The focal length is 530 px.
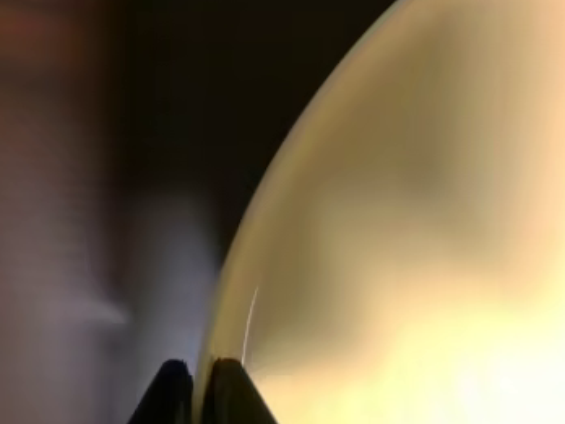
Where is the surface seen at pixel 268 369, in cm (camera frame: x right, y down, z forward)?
(-0.3, 3.3, 11.4)

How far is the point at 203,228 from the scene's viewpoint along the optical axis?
0.126m

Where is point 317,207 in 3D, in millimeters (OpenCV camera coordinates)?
(7, -1, 113)

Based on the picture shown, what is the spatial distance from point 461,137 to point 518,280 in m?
0.036

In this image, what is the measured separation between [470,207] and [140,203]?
74 mm

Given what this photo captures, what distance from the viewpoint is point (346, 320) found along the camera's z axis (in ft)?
0.388

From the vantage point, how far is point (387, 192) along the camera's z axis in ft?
0.384

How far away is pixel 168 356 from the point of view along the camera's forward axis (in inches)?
5.26

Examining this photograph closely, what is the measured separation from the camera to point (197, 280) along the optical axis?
0.129 metres

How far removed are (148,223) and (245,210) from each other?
0.024 m

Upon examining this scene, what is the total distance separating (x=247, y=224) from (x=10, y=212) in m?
0.058

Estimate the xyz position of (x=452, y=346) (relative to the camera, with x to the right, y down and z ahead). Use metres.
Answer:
(0.037, 0.030, 0.127)

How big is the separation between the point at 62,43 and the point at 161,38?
0.022 meters

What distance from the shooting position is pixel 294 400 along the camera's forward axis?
0.383ft

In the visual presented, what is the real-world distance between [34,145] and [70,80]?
18 mm

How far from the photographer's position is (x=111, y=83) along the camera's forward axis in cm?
11.5

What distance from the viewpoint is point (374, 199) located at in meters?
0.116

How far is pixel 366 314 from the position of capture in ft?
0.392
